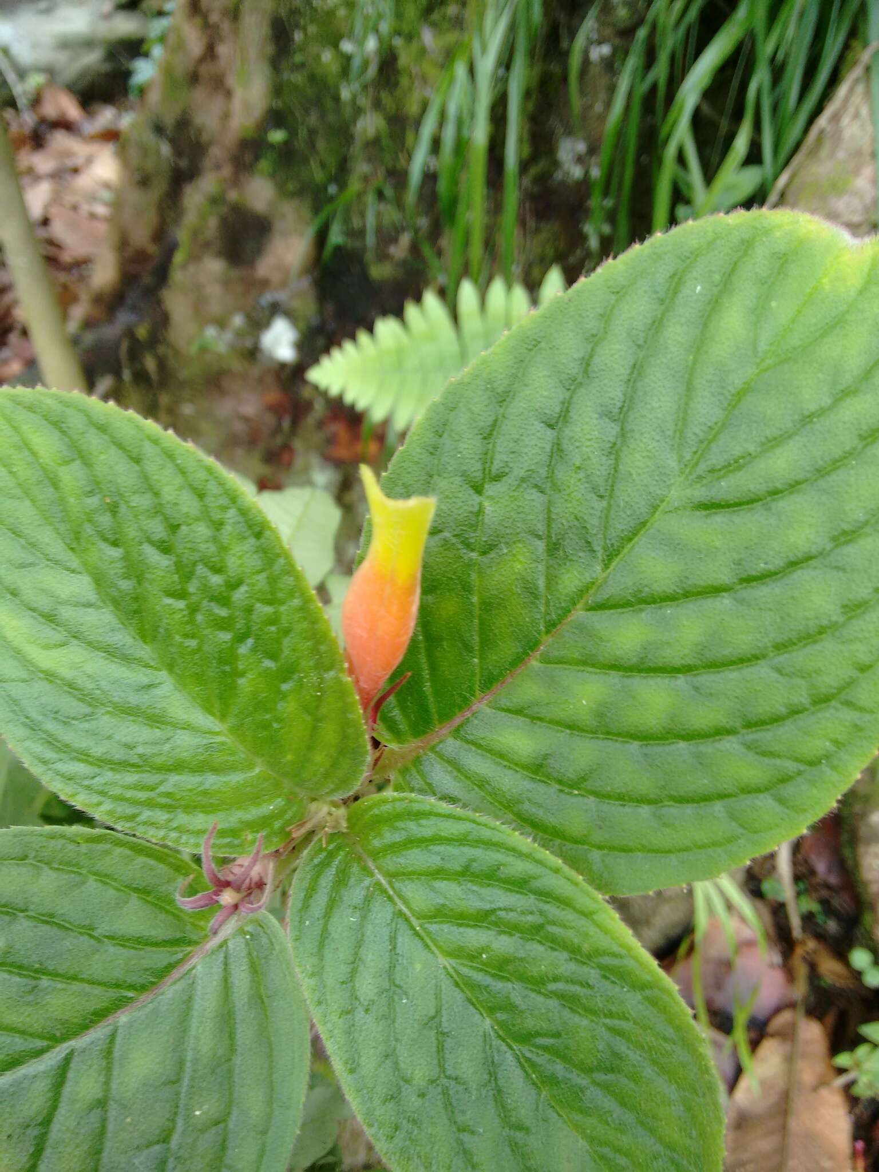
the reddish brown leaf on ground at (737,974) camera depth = 21 cm
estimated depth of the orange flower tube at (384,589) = 10 cm
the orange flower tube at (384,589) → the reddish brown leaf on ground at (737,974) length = 16 cm
